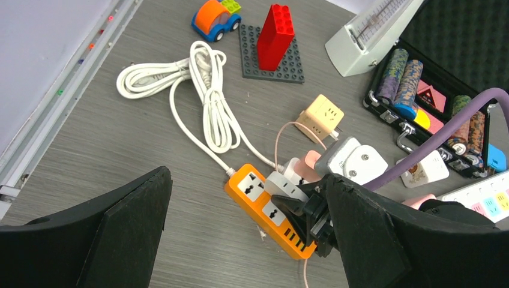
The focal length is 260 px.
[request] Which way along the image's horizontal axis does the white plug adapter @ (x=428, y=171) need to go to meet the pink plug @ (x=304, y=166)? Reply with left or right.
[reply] Left
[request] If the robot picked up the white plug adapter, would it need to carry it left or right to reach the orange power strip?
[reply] Left
